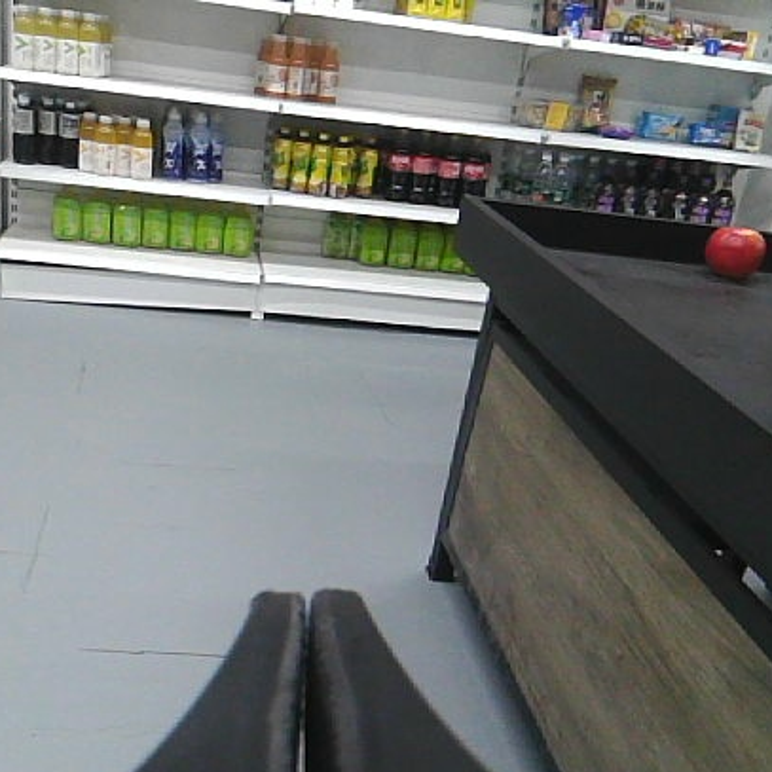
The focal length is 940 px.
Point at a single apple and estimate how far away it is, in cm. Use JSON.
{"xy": [735, 253], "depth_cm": 161.3}
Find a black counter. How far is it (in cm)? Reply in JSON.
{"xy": [691, 363], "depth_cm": 93.7}
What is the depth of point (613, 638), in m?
1.158
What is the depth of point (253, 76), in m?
3.397
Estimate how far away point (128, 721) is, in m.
1.430
